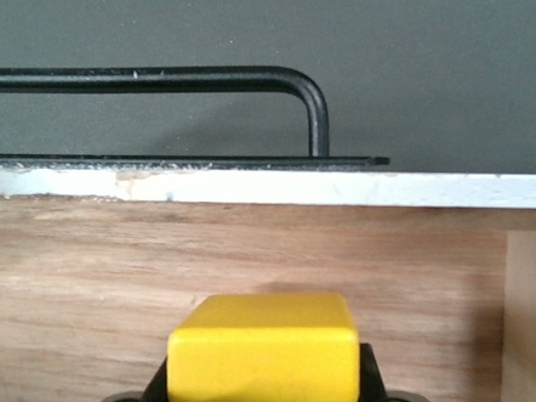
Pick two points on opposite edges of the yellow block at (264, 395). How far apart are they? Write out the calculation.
Real span ≈ 4.9 cm
Endpoints: (169, 395), (357, 395)
Span in pixels = 357 − 169 = 188 px
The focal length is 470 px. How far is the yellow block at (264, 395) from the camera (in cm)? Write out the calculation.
Distance = focal length × real span ÷ span in pixels = 470 × 4.9 ÷ 188 = 12.2 cm
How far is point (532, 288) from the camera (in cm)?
16.4
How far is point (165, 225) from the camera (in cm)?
19.7
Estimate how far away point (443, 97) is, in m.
0.29
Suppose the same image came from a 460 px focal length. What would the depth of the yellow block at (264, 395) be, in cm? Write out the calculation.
Distance = focal length × real span ÷ span in pixels = 460 × 4.9 ÷ 188 = 12.0 cm
